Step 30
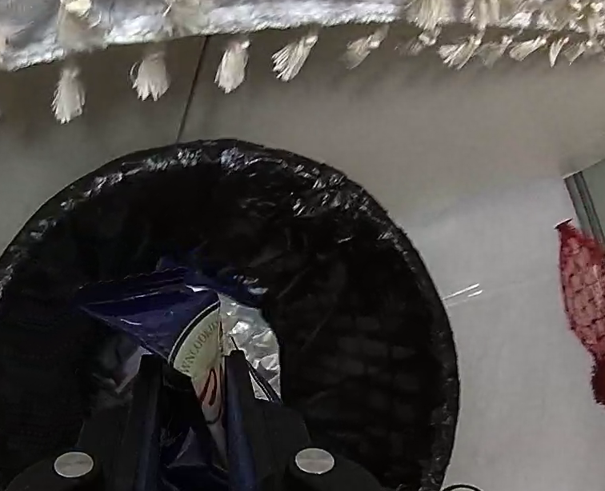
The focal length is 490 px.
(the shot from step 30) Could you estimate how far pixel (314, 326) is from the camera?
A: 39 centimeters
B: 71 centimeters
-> A: 39 centimeters
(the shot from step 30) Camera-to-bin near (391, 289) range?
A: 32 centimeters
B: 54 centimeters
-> A: 32 centimeters
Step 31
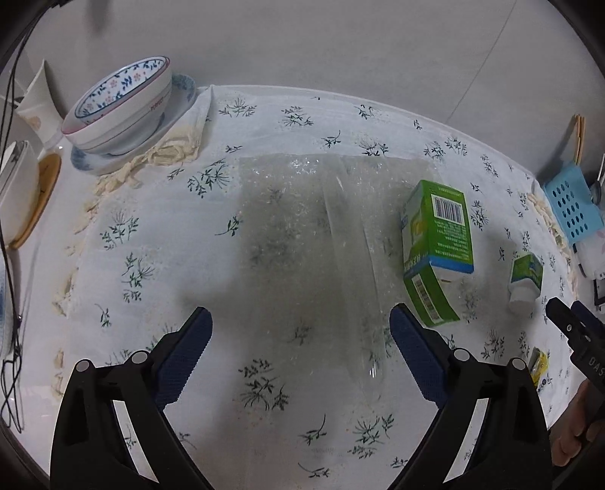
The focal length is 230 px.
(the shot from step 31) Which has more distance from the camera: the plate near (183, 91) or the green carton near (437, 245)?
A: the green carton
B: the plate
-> B: the plate
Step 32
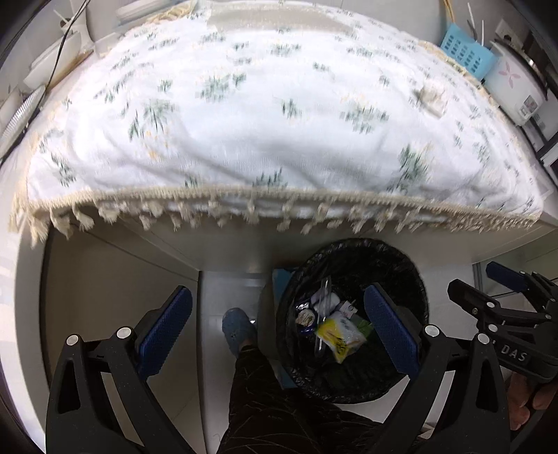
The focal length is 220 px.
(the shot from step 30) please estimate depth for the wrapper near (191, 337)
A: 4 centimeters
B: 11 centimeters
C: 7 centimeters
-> B: 11 centimeters
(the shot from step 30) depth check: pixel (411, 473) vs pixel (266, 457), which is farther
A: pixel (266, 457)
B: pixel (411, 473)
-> B: pixel (411, 473)
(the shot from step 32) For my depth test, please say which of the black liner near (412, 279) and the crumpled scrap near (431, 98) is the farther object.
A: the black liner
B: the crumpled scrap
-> A: the black liner
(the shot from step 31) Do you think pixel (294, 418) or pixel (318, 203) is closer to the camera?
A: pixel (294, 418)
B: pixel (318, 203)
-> A: pixel (294, 418)
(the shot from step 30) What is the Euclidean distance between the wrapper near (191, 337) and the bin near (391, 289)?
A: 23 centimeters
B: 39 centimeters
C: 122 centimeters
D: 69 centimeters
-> A: 23 centimeters
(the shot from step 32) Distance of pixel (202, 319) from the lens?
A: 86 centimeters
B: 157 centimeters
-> A: 86 centimeters
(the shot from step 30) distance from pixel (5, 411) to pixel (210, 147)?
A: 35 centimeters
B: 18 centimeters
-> B: 18 centimeters
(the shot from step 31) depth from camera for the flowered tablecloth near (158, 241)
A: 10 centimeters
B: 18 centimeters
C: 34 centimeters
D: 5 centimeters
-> B: 18 centimeters
